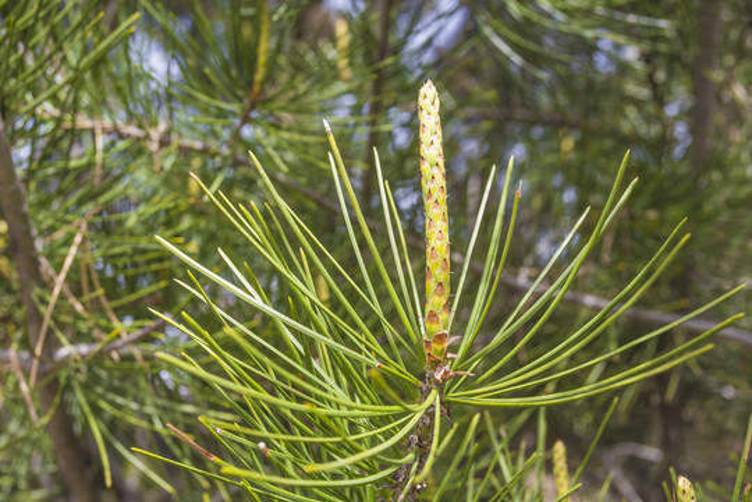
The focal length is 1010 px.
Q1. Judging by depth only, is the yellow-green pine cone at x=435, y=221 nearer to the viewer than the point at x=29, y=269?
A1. yep

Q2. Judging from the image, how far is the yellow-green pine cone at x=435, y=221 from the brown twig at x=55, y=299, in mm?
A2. 305 mm

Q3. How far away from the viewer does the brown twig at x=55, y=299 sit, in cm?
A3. It's about 60.9 cm away.

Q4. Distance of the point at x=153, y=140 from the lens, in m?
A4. The depth is 0.720 m.

